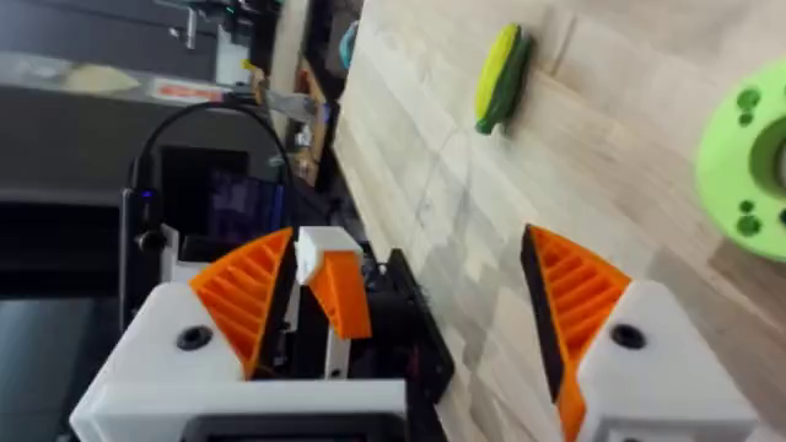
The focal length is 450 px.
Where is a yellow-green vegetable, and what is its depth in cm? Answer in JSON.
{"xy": [501, 74], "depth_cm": 37.7}
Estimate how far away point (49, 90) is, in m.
2.845
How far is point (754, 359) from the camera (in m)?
0.220
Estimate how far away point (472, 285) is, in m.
0.449
